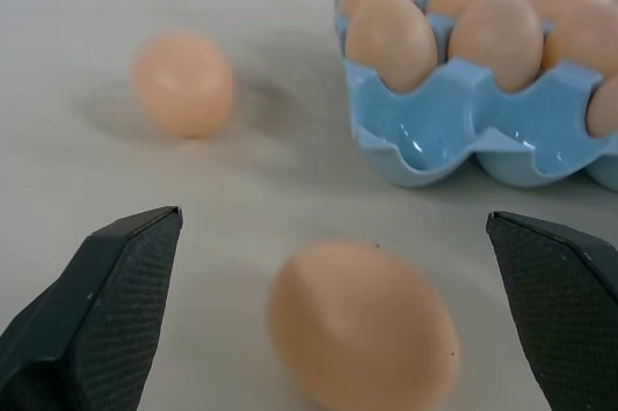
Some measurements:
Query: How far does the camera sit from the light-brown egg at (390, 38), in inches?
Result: 7.4 in
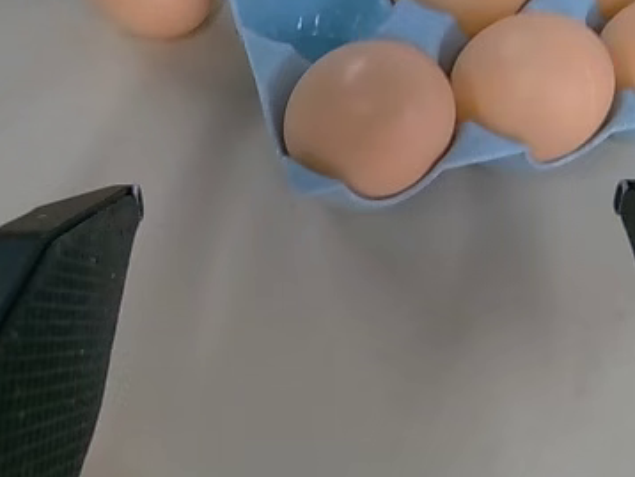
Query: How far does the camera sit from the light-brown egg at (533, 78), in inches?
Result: 7.2 in
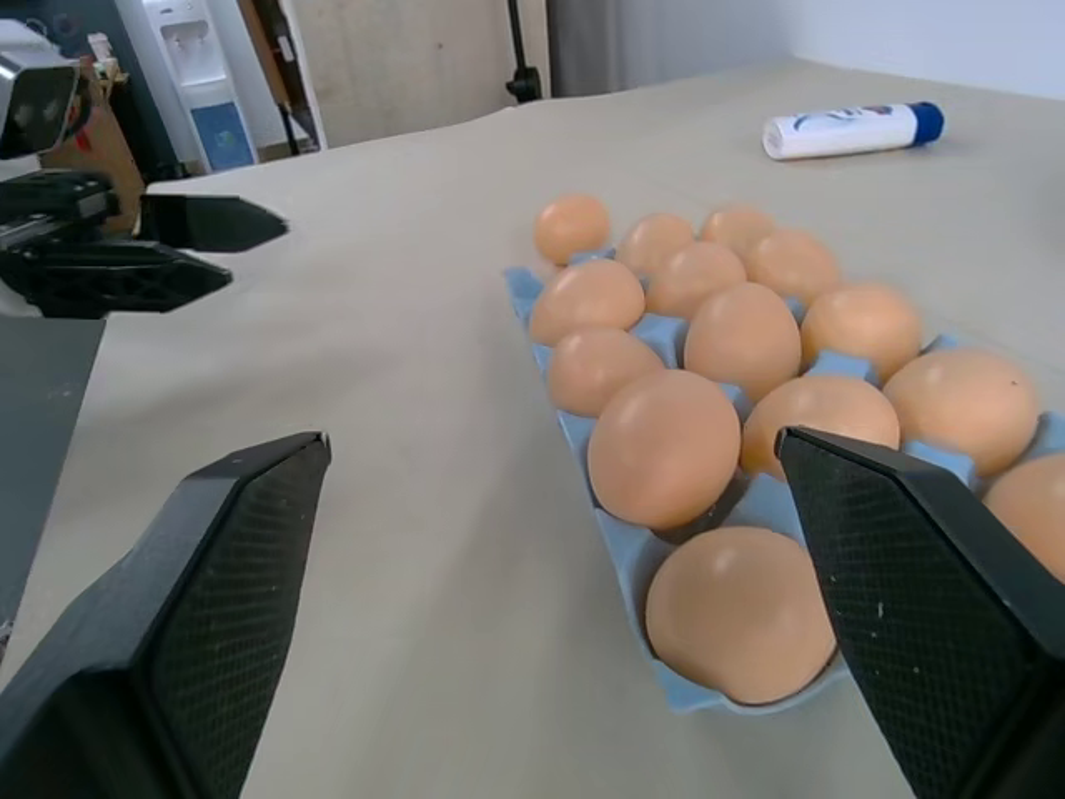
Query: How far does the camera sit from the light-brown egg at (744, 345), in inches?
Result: 9.0 in
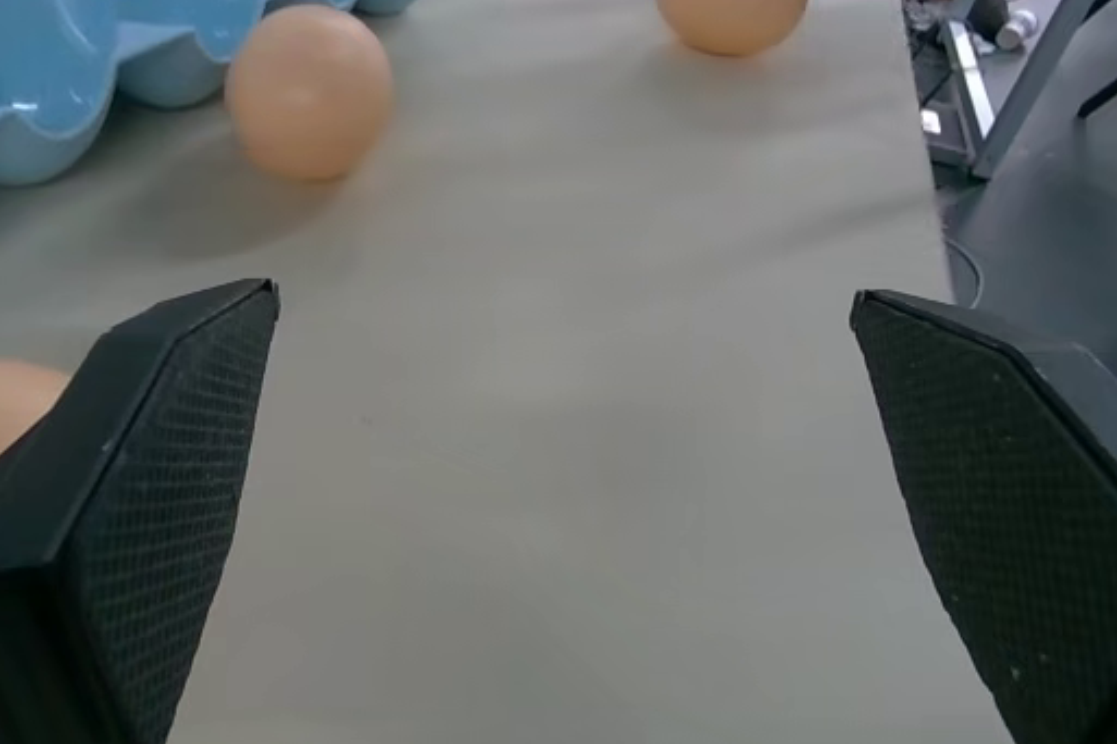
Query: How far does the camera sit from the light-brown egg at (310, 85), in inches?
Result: 7.7 in
